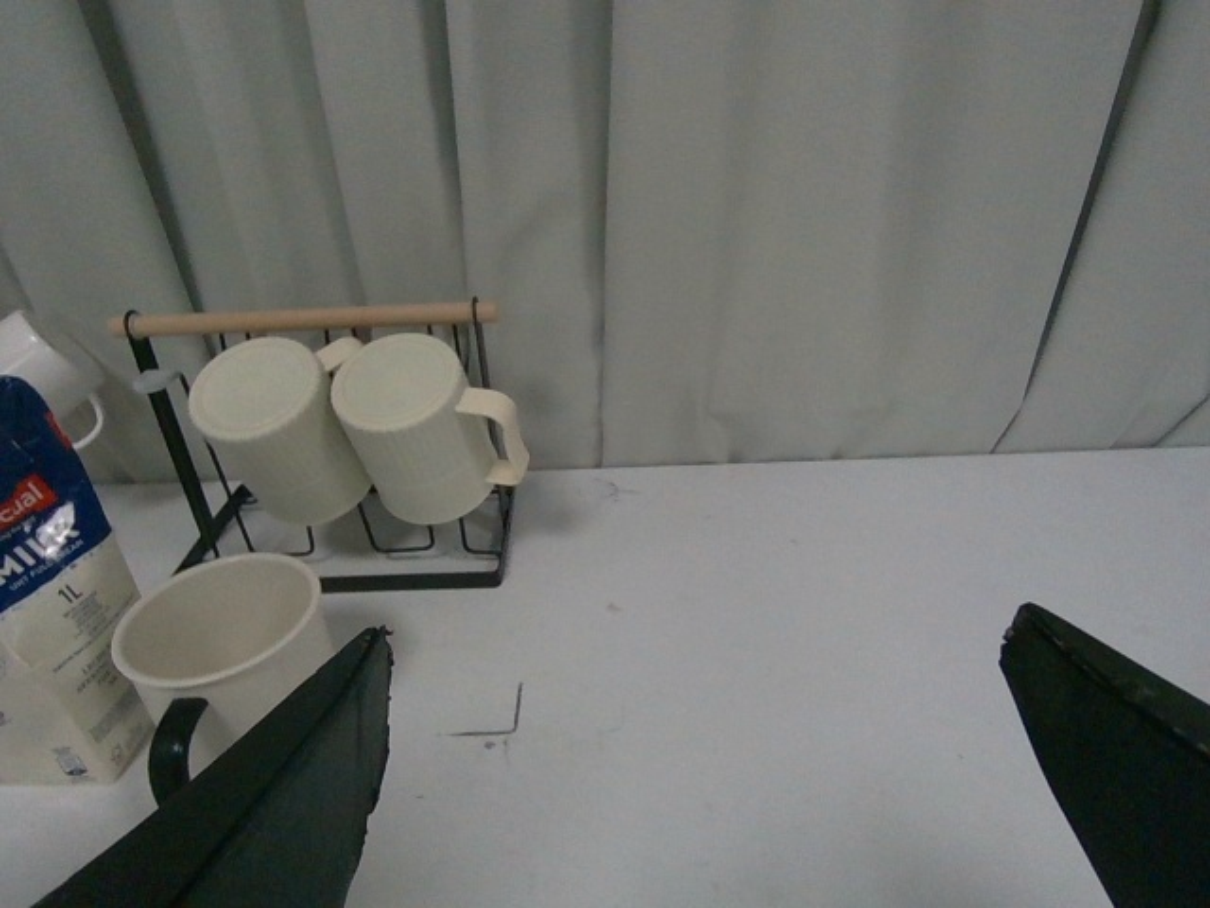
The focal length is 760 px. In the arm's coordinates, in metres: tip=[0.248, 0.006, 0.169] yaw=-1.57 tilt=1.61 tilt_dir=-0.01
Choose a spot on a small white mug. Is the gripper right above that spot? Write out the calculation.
Small white mug: at (233, 632)
Going straight down, the gripper lands: below the image
Offset right in the image ≈ -0.217 m
Offset up in the image ≈ 0.239 m
Image right, in the arm's axes = (cos(yaw), sin(yaw)) = (cos(-1.57), sin(-1.57)) = (0.001, -1.000)
Image up, in the arm's axes = (-sin(yaw), cos(yaw)) = (1.000, 0.001)
Move = offset right * image right + offset up * image up = -0.217 * (0.001, -1.000) + 0.239 * (1.000, 0.001) = (0.239, 0.217) m
New position = tip + move = (0.248, 0.006) + (0.239, 0.217) = (0.487, 0.223) m
Distance to move = sqrt(0.239^2 + 0.217^2) = 0.323 m
Lined up (within 0.02 m)? 0.323 >= 0.02, so no
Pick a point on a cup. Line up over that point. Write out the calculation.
Cup: at (413, 417)
Going straight down, the gripper lands: below the image
Offset right in the image ≈ -0.115 m
Offset up in the image ≈ 0.292 m
Image right, in the arm's axes = (cos(yaw), sin(yaw)) = (cos(-1.57), sin(-1.57)) = (0.001, -1.000)
Image up, in the arm's axes = (-sin(yaw), cos(yaw)) = (1.000, 0.001)
Move = offset right * image right + offset up * image up = -0.115 * (0.001, -1.000) + 0.292 * (1.000, 0.001) = (0.292, 0.115) m
New position = tip + move = (0.248, 0.006) + (0.292, 0.115) = (0.540, 0.121) m
Distance to move = sqrt(0.292^2 + 0.115^2) = 0.314 m
Lined up to begin with (within 0.02 m)? 0.314 >= 0.02, so no
